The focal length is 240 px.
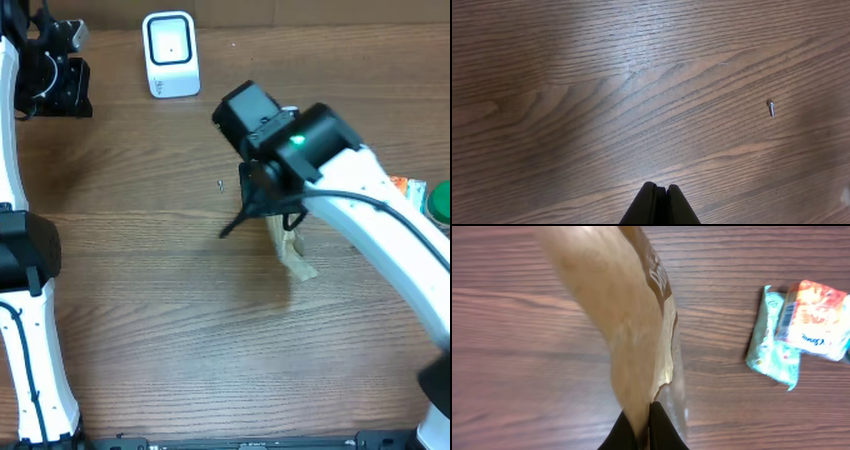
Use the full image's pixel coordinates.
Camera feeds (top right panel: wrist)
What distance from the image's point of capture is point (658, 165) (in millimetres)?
279

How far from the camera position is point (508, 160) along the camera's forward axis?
0.777 feet

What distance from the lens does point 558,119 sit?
0.785 ft

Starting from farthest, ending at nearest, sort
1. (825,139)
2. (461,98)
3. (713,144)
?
(825,139)
(713,144)
(461,98)

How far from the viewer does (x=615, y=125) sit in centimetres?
25.5

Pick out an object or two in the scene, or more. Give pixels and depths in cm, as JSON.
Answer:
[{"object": "small screw", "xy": [771, 108], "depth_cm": 29.6}]

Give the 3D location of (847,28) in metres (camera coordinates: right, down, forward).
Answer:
(0.260, -0.111, 0.298)

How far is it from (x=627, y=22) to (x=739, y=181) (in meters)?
0.246

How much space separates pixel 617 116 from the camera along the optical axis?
25.2cm

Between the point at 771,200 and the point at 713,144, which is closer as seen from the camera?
the point at 713,144

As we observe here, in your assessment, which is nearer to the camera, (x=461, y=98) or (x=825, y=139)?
(x=461, y=98)

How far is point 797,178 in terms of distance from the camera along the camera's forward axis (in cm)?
34.2

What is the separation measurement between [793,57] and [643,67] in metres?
0.193

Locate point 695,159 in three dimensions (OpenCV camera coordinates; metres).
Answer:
(0.055, 0.058, 0.289)

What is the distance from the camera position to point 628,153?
0.873ft

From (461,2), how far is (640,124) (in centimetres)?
18.9

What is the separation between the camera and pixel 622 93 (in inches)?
9.76

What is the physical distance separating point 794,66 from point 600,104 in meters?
0.244
